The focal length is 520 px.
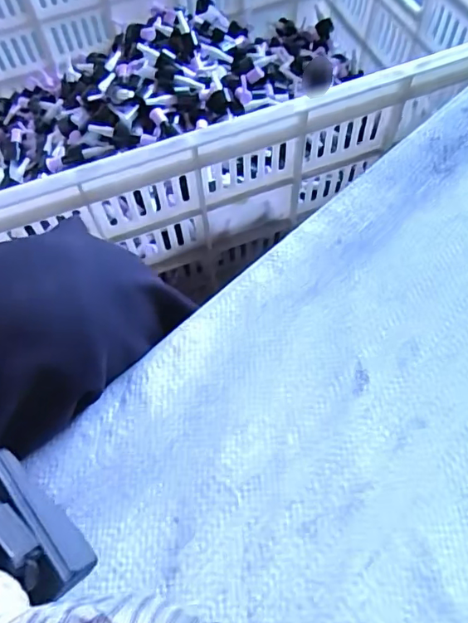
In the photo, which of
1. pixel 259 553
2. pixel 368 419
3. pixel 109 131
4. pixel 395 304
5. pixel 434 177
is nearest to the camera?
pixel 259 553

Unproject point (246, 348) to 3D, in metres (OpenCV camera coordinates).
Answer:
(0.008, 0.023, 0.356)

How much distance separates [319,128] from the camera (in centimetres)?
51.0

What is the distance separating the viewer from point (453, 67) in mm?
502

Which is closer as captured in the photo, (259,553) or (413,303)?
(259,553)

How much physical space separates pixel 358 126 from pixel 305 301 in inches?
10.92

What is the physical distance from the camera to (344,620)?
285 millimetres

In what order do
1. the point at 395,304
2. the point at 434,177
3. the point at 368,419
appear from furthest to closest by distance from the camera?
1. the point at 434,177
2. the point at 395,304
3. the point at 368,419

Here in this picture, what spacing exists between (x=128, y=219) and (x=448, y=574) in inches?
16.27

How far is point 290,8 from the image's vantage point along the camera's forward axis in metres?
0.855

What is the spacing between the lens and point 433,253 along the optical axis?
0.381 metres

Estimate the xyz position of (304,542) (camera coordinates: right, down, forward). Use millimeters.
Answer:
(38, 124, 302)

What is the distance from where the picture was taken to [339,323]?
14.19 inches

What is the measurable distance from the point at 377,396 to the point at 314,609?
0.121 m

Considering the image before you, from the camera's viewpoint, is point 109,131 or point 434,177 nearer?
point 434,177

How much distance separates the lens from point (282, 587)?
292mm

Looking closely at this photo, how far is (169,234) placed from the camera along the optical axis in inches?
24.30

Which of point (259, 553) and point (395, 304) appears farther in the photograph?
point (395, 304)

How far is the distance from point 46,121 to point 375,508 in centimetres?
69.5

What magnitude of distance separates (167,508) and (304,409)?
0.328 ft

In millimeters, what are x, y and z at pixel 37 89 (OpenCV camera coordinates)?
(-321, -364, 802)

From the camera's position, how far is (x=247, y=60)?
2.237 ft

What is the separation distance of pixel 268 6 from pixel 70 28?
1.107ft
